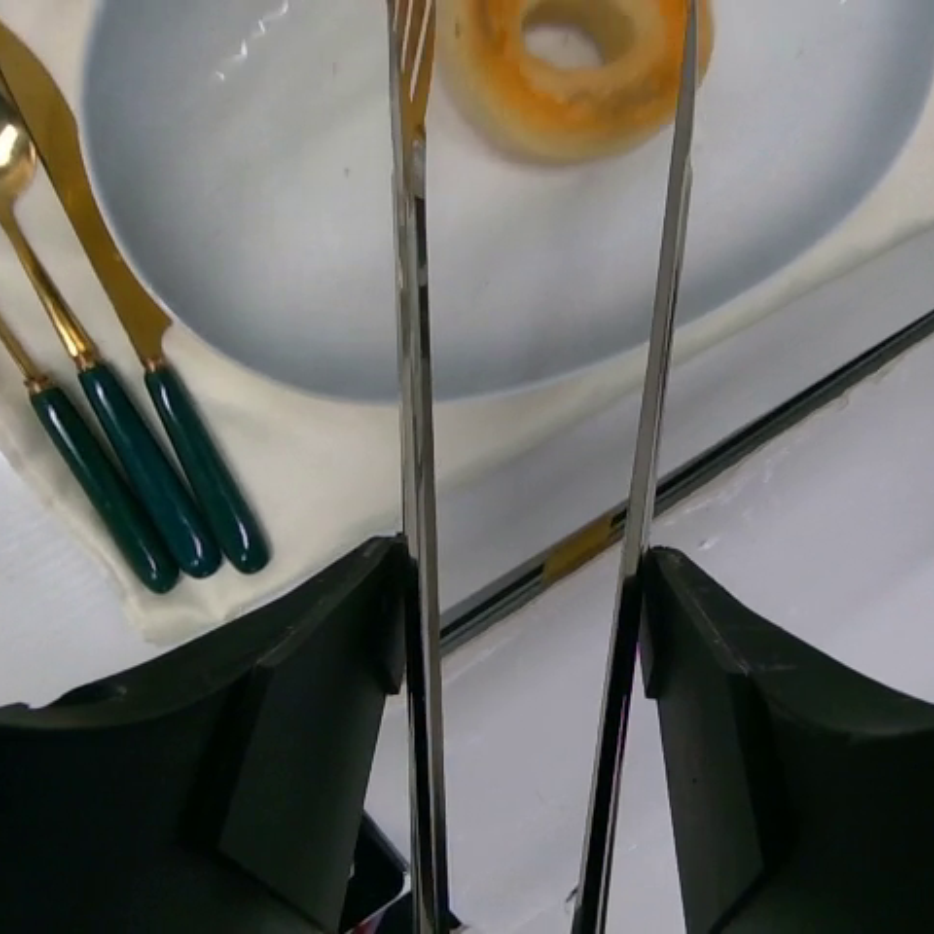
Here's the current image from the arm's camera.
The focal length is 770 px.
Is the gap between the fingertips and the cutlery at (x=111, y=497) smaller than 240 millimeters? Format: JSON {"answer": true}
